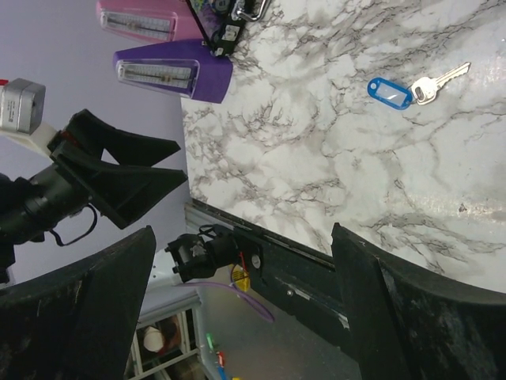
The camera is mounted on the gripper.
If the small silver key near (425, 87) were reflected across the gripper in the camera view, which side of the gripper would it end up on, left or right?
left
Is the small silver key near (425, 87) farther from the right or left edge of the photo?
left
